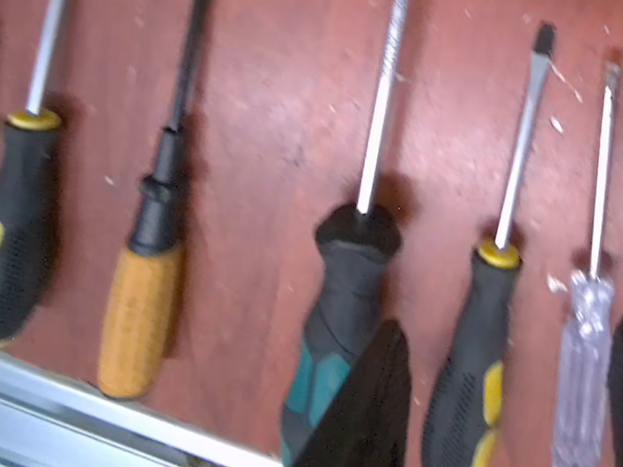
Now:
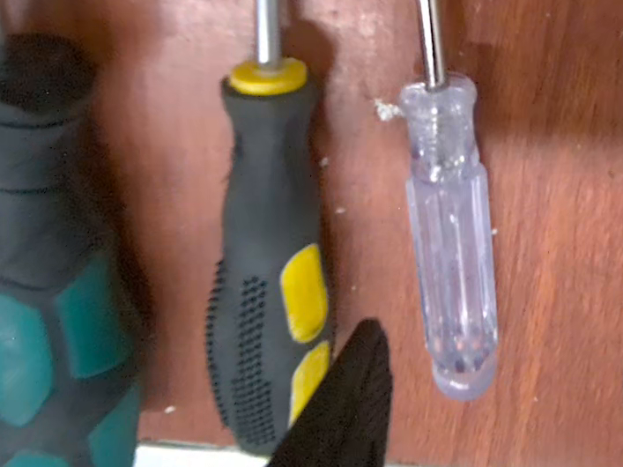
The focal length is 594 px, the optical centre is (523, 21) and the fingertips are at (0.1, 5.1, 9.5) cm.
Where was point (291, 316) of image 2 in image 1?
[485, 406]
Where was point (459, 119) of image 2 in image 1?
[603, 301]
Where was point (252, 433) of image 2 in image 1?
out of view
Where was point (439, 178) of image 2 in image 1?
[586, 336]
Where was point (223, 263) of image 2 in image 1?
[451, 362]
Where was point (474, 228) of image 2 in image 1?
[599, 373]
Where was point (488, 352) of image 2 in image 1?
[595, 461]
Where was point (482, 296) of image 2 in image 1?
[596, 420]
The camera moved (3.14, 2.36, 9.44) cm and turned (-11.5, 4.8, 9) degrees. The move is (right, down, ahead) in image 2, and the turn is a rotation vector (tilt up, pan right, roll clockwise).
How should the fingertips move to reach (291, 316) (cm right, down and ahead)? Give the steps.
Match in image 1: (485, 406)
Lens distortion: small
With the camera's turn undone = (485, 406) rotated by (11.5, -4.8, -9) degrees = (487, 261)
Parallax in x = 487 - 291 = 196 px
Pixels from centre = 487 - 523 = -36 px
Depth = (focal length · move right - pixels from centre · move ahead) / parallax = (594 · 3.14 - (-36) · 9.44) / 196 = (1865.16 - (-339.84)) / 196 = 2205 / 196 = 11.2 cm
Right of the camera ≈ -4.4 cm
Down from the camera ≈ 5.2 cm
Offset = (right, down, depth) - fingertips = (-4.4, 5.2, 11.2) - (0.1, 5.1, 9.5) = (-4.5, 0.1, 1.7) cm
Would the fingertips close on that exact spot? maybe
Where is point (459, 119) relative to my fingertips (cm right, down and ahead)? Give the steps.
Match in image 1: (603, 301)
Lens distortion: small
With the camera's turn undone = (603, 301) rotated by (11.5, -4.8, -9) degrees = (580, 154)
Parallax in x = 580 - 459 = 121 px
Pixels from centre = 580 - 523 = 57 px
Depth = (focal length · move right - pixels from centre · move ahead) / parallax = (594 · 3.14 - 57 · 9.44) / 121 = (1865.16 - 538.08) / 121 = 1327.08 / 121 = 11.0 cm
Right of the camera = (x - centre x) · depth / focal length = (459 - 523) · 11.0 / 594 = -1.2 cm
Down from the camera = (y - centre y) · depth / focal length = (119 - 21) · 11.0 / 594 = 1.8 cm
Offset = (right, down, depth) - fingertips = (-1.2, 1.8, 11.0) - (0.1, 5.1, 9.5) = (-1.3, -3.3, 1.5) cm
Would the fingertips close on that exact spot? no
